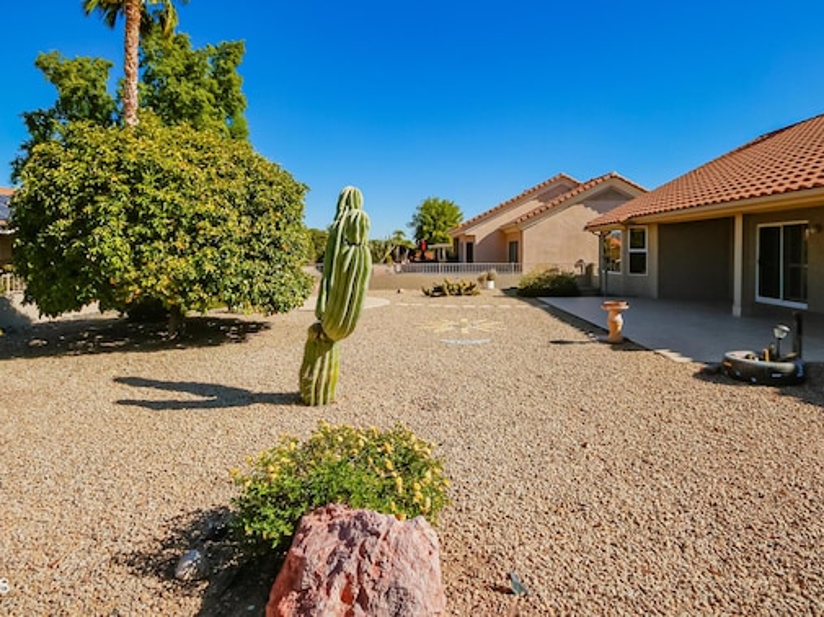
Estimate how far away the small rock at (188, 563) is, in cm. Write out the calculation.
Edge pixels: (175, 565), (207, 565)
Real span ≈ 19.0 cm
Apparent span = 207 - 175 = 32 px
Focal length ≈ 520 px
Depth = focal length * real span / apparent span = 520 * 19.0 / 32 = 308.8 cm
